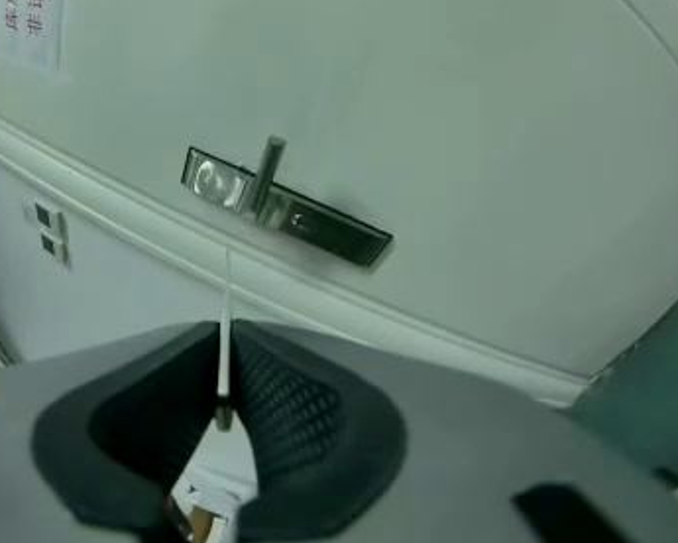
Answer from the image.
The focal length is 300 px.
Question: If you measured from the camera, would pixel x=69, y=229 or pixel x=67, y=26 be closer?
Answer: The nearer one is pixel x=67, y=26.

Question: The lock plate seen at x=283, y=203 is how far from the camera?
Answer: Depth: 42.0 cm.

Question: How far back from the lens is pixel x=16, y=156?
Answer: It's 35.3 cm away.

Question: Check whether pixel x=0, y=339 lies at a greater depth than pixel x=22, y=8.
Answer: yes

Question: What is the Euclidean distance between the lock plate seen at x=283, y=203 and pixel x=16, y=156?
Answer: Just about 61.0 cm.

